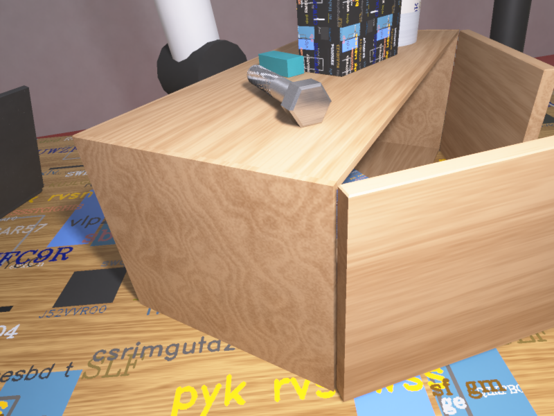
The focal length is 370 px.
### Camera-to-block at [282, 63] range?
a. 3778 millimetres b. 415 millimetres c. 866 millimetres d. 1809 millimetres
b

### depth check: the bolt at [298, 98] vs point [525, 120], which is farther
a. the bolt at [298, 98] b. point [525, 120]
b

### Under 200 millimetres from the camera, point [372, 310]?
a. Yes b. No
b

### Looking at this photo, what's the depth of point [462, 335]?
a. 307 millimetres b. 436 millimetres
a

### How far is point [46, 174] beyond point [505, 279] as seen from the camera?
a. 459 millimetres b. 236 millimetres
a

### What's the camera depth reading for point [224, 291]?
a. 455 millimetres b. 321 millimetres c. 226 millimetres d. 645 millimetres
b

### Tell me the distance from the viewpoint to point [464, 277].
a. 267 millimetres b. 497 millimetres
a

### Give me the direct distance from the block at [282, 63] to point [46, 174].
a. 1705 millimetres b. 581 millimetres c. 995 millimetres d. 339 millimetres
b

